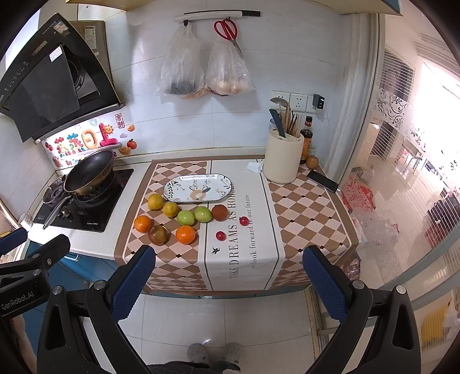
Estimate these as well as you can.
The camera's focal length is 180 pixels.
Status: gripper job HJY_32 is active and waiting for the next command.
Query: Straight-line distance, the oval patterned plate located at [198, 187] to the small brown fruit located at [312, 162]?
Result: About 56cm
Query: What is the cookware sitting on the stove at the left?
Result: A frying pan
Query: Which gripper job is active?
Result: The active gripper job is HJY_32.
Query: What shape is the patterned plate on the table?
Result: The plate is oval.
Query: What length does the oval patterned plate located at [198, 187] have?
Result: About 28cm
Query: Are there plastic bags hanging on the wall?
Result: Yes, plastic bags are hanging on the wall.
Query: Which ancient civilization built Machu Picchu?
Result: The Inca
